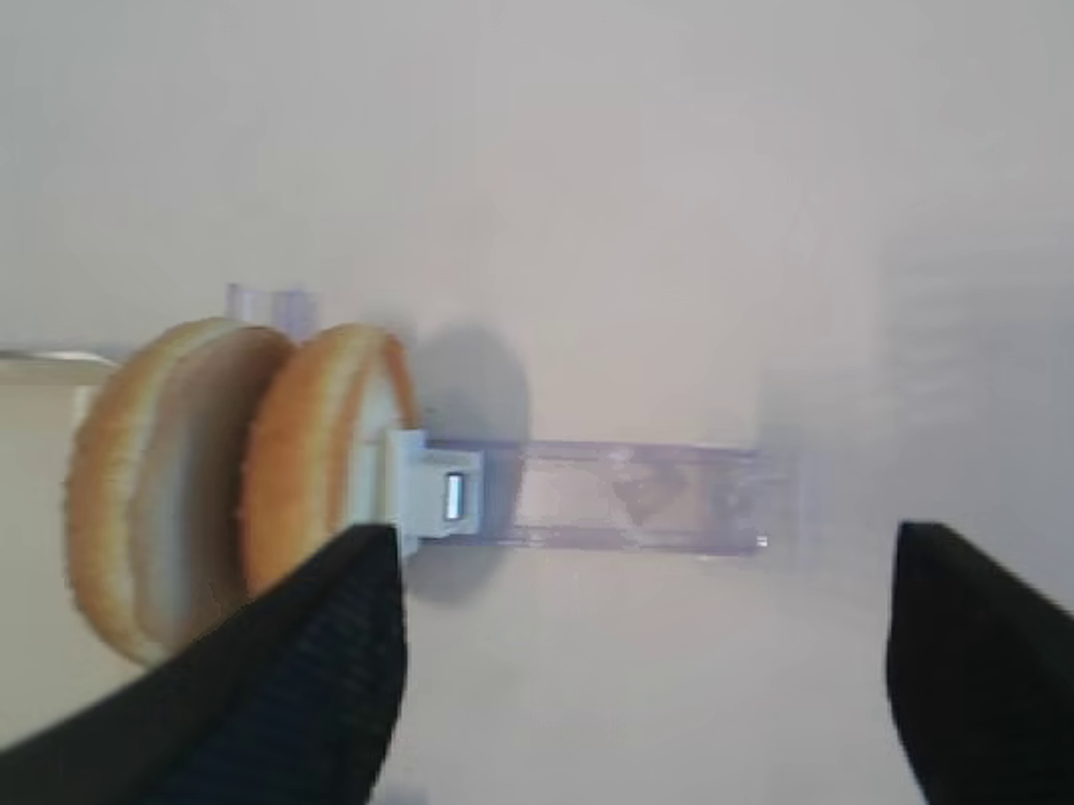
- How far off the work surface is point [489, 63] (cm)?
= 0.0
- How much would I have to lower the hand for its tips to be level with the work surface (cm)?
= 19.0
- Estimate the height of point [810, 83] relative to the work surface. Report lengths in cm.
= 0.0
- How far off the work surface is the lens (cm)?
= 31.2
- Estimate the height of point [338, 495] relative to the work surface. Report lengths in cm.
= 9.1
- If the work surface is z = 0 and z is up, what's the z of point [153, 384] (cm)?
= 10.0
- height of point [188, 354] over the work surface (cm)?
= 9.0
